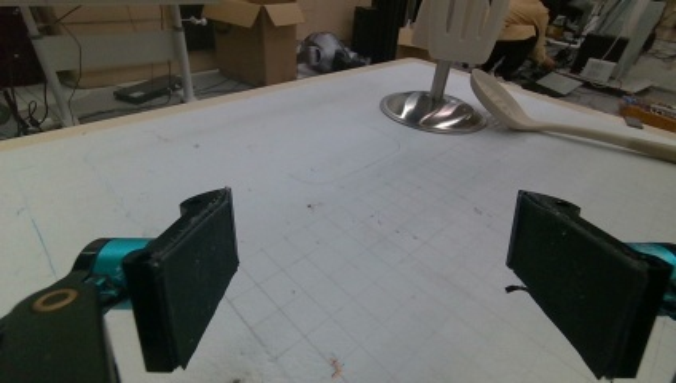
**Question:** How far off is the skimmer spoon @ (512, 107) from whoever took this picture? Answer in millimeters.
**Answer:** It's about 463 mm away.

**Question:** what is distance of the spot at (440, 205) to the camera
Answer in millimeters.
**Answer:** It's 305 mm away.

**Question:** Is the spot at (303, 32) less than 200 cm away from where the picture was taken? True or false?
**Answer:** False.

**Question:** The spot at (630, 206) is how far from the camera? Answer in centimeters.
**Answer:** Maybe 32.5 cm.

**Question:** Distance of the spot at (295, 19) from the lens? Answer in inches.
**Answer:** It's roughly 83.8 in from the lens.

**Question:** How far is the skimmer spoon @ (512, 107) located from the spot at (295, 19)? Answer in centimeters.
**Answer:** I get 197.7 cm.

